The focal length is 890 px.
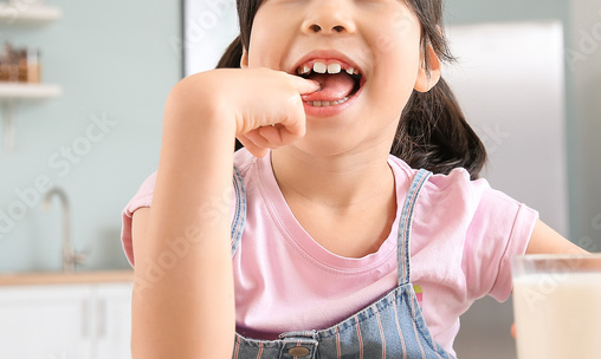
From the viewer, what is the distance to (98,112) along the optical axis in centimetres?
385

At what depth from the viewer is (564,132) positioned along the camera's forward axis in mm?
4306

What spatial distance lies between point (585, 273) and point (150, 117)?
11.2 feet

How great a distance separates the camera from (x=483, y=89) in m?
3.88

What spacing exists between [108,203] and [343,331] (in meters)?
2.84

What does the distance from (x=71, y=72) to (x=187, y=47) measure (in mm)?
510

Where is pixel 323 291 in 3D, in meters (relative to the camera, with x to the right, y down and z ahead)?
(0.03, 0.15, 1.23)

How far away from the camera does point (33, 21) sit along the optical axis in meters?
3.71

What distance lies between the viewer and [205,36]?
3.95m

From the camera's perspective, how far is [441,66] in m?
1.52

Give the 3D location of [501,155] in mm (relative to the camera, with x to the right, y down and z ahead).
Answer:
(872, -105, 3868)

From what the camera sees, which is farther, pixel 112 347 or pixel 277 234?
pixel 112 347

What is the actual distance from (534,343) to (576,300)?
0.05 metres

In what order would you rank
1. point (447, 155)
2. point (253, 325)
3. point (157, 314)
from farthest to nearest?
point (447, 155) → point (253, 325) → point (157, 314)

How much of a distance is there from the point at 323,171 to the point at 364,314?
25cm

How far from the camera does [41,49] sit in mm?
3780

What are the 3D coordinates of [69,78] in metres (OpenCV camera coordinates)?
(-0.99, -0.43, 3.82)

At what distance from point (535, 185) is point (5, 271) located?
7.46 feet

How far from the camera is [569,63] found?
4578 mm

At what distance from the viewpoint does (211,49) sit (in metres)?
3.98

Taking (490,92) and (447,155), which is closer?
(447,155)

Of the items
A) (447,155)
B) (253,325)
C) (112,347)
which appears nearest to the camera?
(253,325)
